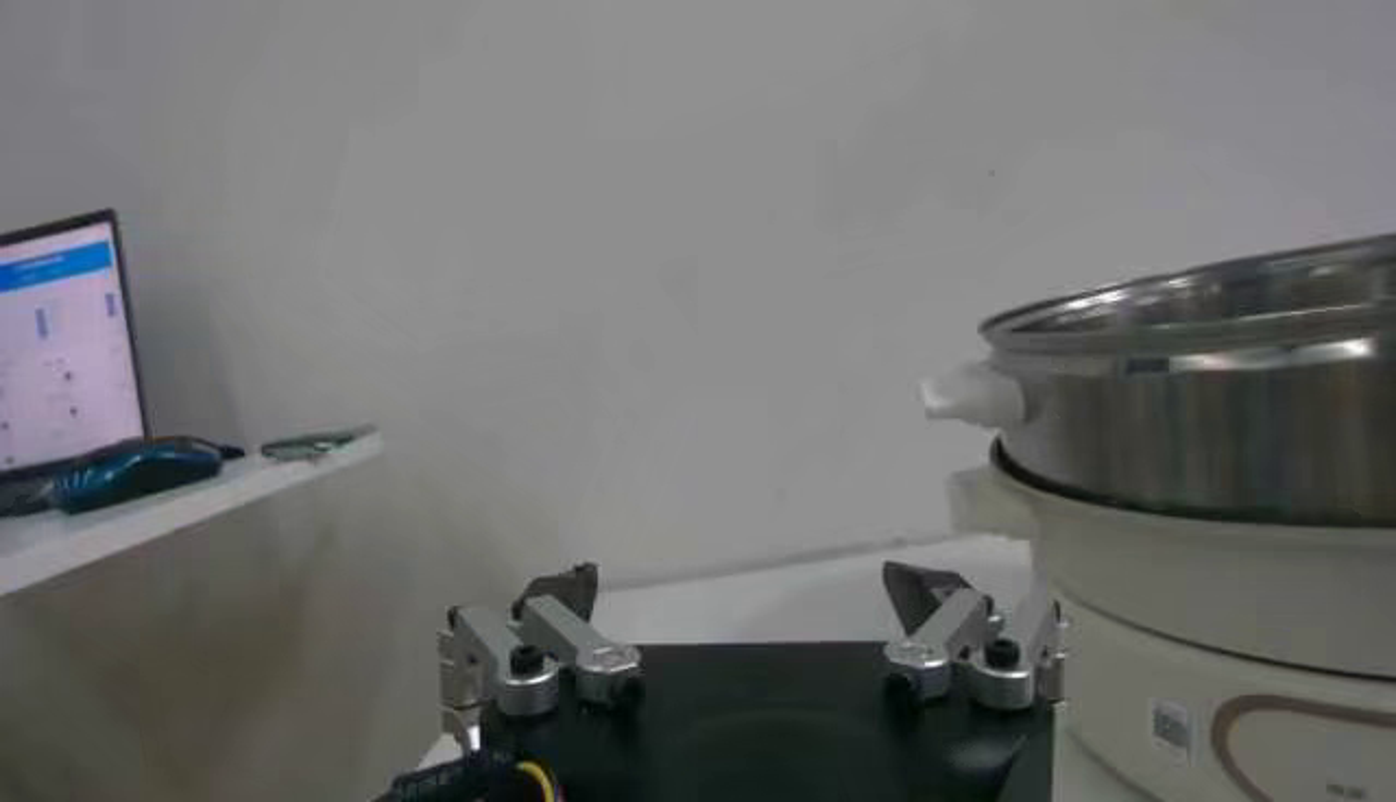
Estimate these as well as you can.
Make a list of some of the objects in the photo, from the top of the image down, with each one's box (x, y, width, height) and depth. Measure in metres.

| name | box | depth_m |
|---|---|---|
| laptop | [0, 209, 148, 305] | 0.689 |
| stainless steel steamer pot | [923, 235, 473, 290] | 0.245 |
| white electric cooker | [923, 238, 473, 564] | 0.266 |
| teal computer mouse | [50, 436, 192, 76] | 0.487 |

